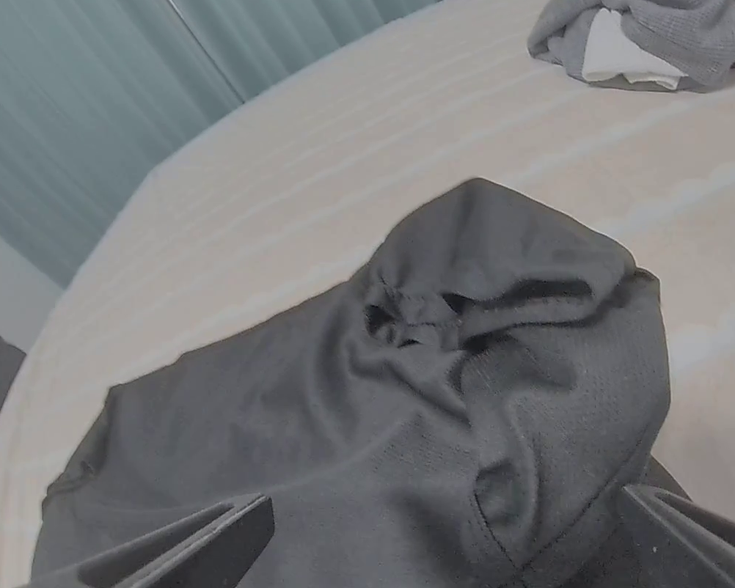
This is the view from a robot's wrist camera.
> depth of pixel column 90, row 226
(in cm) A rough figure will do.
About 174cm
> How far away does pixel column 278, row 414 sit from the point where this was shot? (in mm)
About 197mm
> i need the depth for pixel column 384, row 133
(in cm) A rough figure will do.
About 37cm
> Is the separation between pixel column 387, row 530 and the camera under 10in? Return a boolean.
True
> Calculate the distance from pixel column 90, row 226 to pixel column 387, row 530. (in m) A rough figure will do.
About 2.19m
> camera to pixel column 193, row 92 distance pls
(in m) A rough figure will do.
About 1.33m
